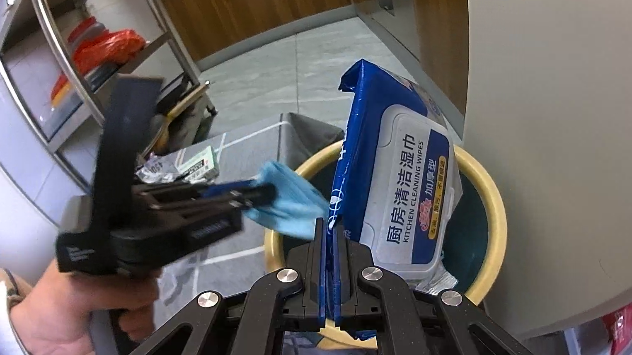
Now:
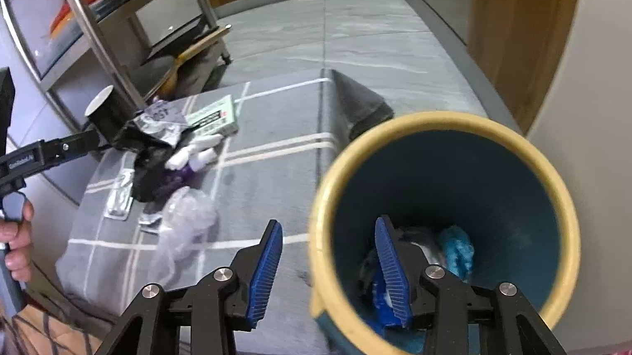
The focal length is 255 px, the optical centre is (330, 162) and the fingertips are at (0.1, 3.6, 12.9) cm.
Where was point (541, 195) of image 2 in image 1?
[472, 190]
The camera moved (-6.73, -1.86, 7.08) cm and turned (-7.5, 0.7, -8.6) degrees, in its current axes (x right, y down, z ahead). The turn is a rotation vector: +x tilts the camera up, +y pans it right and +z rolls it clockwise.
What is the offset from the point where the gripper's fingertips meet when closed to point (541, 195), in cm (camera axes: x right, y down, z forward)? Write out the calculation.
Match in image 1: (472, 190)
Lens distortion: too large to triangulate
Estimated depth ≈ 19.5 cm
Right of the camera ≈ 21.9 cm
Down from the camera ≈ 3.5 cm
From the fingertips = (right, down, depth) − fingertips = (21.9, 3.5, 19.5) − (0.1, 3.6, 12.9) = (21.8, -0.1, 6.6) cm
Between the fingers? no
